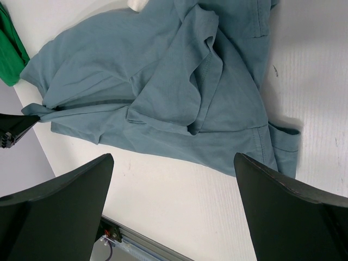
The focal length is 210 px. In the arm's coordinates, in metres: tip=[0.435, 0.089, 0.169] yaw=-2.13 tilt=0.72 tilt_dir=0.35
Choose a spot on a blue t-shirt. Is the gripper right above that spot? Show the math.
Blue t-shirt: at (163, 81)
Where the gripper would land: (238, 105)
Gap right in the picture ~ -0.105 m
Gap up in the picture ~ 0.016 m
Picture right, in the arm's axes = (cos(yaw), sin(yaw)) = (cos(-2.13), sin(-2.13)) = (-0.531, -0.848)
Picture up, in the arm's axes = (-sin(yaw), cos(yaw)) = (0.848, -0.531)
Move = gap right * picture right + gap up * picture up = -0.105 * (-0.531, -0.848) + 0.016 * (0.848, -0.531) = (0.069, 0.081) m
Target = tip + move = (0.435, 0.089) + (0.069, 0.081) = (0.504, 0.170) m
Distance to move = sqrt(0.069**2 + 0.081**2) = 0.106 m
Lined up (within 0.02 m)? 0.106 >= 0.02, so no
